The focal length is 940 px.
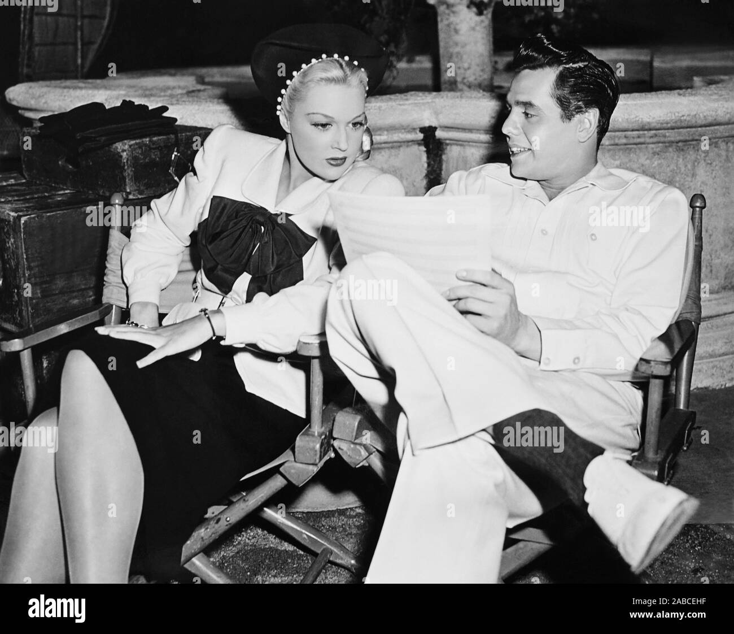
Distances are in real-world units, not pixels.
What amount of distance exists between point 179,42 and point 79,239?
8186 mm

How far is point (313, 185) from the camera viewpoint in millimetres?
2932

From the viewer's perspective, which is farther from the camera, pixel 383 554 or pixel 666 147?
pixel 666 147

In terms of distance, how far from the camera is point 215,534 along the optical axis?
246 cm

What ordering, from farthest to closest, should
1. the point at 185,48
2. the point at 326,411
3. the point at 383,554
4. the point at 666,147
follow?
the point at 185,48
the point at 666,147
the point at 326,411
the point at 383,554

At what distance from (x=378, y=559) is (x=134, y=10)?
371 inches

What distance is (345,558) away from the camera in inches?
116

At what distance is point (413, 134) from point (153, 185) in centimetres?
118

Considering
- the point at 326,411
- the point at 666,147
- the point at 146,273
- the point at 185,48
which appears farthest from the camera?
the point at 185,48

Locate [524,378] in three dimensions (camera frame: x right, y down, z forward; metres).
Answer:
(0.37, 0.14, 2.20)

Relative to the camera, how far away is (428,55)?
7.35 metres

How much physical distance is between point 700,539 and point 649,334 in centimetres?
105

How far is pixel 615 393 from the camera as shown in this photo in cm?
251

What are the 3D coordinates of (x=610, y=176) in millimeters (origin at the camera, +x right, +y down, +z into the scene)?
(721, -417, 2777)

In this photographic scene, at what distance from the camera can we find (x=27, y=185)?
12.1 ft

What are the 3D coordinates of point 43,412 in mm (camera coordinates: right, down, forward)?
(-868, 256, 2520)

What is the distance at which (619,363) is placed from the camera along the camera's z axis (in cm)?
247

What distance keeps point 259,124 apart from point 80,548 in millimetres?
2121

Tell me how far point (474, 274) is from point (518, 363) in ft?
0.77

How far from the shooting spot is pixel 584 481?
2086 mm

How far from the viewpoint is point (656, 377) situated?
7.50 feet

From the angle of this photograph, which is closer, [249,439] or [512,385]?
[512,385]

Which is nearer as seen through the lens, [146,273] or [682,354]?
[682,354]
